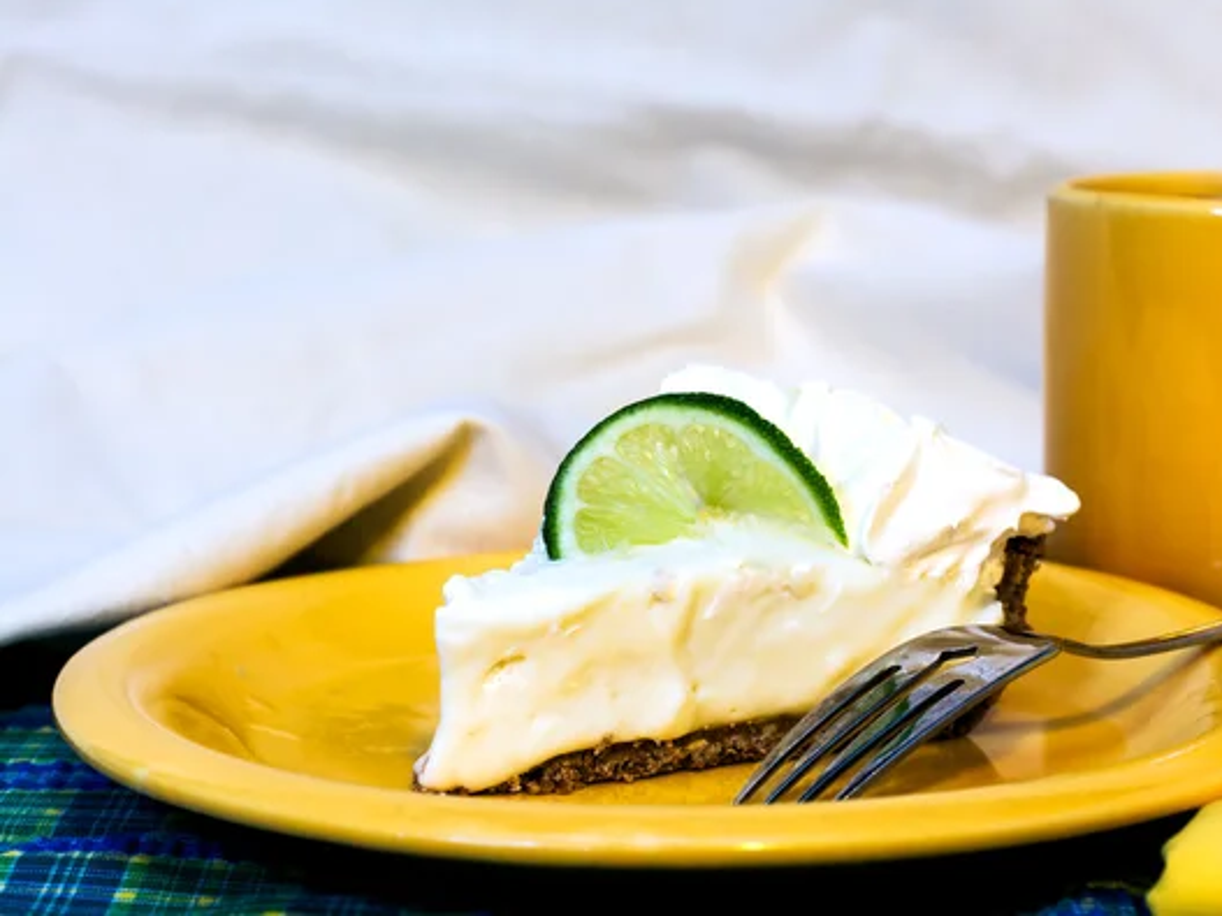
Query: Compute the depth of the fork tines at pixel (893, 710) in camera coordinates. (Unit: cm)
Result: About 47.8 cm from the camera.
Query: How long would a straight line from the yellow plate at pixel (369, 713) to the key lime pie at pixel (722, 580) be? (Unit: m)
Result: roughly 0.072 m
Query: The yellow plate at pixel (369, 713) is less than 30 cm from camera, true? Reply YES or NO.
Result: NO
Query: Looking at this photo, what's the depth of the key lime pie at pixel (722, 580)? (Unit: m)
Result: The key lime pie at pixel (722, 580) sits about 0.493 m away.
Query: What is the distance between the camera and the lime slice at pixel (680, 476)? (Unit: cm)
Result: It's about 50.4 cm away.
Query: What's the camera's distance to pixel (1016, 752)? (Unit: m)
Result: 0.501 m or so.
